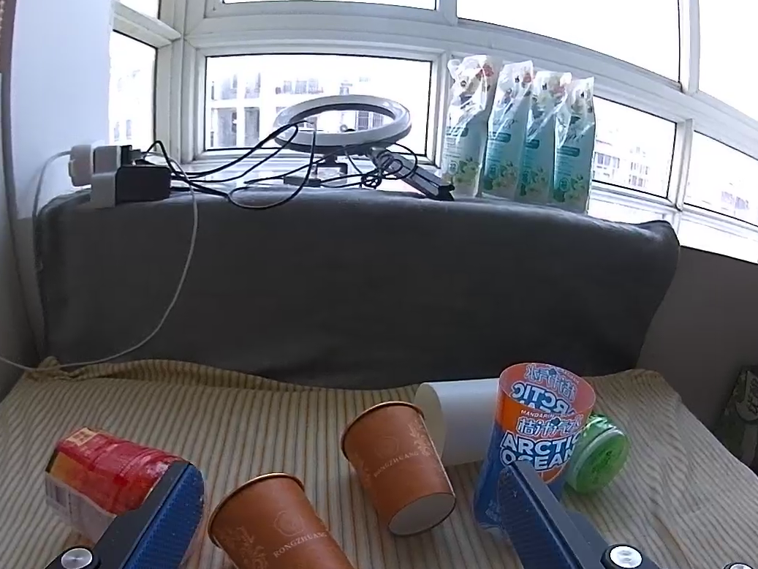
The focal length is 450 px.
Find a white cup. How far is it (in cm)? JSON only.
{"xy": [459, 419], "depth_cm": 35.0}
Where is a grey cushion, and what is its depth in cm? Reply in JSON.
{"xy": [360, 284], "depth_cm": 49.5}
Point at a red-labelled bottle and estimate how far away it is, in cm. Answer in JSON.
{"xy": [108, 477], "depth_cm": 24.1}
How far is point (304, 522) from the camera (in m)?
0.25
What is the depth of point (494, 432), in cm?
28.8
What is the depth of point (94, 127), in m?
0.61
